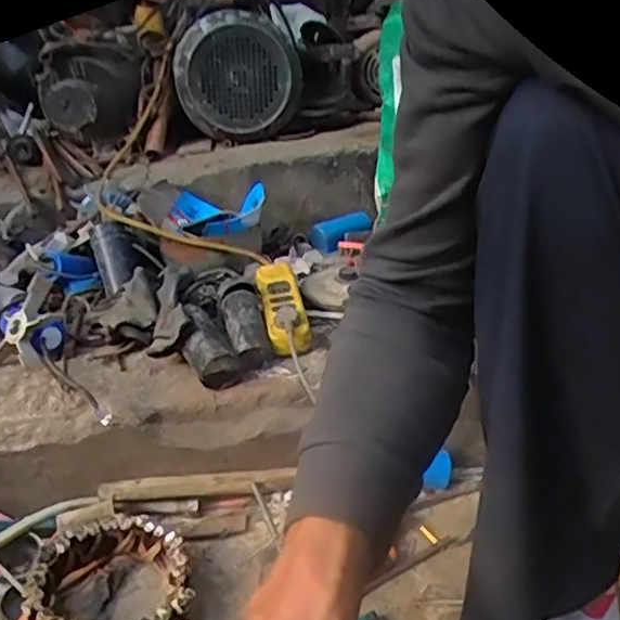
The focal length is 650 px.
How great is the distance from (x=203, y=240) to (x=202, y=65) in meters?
0.447

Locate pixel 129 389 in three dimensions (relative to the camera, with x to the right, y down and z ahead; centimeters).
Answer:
(-22.8, 10.1, 82.9)

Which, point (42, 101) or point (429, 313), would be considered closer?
point (429, 313)

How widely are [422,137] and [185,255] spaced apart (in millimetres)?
751

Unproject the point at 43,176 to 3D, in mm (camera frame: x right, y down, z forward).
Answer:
(-498, -251, 1231)

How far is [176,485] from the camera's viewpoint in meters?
0.819

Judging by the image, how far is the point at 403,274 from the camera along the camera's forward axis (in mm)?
384

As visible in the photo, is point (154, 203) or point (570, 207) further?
point (154, 203)

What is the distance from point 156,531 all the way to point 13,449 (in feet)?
0.700

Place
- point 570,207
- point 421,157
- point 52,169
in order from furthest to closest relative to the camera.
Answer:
point 52,169
point 421,157
point 570,207

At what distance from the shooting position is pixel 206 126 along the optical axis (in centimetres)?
130.9

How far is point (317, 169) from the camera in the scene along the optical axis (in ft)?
4.110

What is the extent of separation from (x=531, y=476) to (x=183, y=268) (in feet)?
2.395

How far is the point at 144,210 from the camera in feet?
3.616

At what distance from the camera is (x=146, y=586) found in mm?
747

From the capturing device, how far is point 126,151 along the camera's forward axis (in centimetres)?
128.0

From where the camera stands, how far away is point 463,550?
73.5 cm

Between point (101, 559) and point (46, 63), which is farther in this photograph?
point (46, 63)

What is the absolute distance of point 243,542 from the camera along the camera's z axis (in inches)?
30.95

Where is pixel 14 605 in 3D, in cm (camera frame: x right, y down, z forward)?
(-31.0, 31.0, 69.1)

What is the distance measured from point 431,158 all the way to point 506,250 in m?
0.061

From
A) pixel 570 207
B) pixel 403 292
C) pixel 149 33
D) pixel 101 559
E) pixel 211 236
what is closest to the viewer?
pixel 570 207

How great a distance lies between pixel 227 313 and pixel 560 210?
649 millimetres
